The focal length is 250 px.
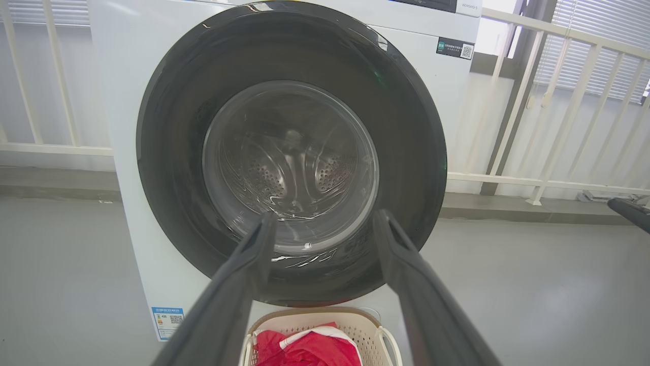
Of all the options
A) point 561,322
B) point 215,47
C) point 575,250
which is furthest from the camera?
point 575,250

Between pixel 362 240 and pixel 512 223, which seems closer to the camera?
pixel 362 240

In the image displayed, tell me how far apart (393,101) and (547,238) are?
56.42 inches

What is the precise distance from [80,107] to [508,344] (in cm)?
180.0

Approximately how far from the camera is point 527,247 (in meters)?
1.142

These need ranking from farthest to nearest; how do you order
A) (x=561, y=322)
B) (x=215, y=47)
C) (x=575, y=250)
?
(x=575, y=250)
(x=561, y=322)
(x=215, y=47)

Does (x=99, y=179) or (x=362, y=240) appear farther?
(x=99, y=179)

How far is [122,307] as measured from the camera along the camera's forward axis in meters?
0.669

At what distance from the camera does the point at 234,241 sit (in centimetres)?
45.5

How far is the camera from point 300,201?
49.5 centimetres

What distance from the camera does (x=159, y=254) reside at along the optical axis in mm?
477

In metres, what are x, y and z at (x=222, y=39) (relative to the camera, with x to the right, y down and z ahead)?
(-0.136, -0.182, 0.323)

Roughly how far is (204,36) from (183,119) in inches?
4.92

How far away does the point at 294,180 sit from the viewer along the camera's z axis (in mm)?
482

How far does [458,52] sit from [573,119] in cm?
147.2

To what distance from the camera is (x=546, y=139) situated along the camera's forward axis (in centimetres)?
139.6

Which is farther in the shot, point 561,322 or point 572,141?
point 572,141

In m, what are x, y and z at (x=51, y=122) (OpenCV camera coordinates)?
(-1.233, -0.248, 1.048)

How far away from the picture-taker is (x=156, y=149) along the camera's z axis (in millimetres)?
376

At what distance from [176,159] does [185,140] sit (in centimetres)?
3.6

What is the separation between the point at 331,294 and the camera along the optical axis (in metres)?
0.453

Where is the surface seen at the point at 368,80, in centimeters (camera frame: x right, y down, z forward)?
(6.4, -13.9, 35.6)

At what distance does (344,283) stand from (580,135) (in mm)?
1778
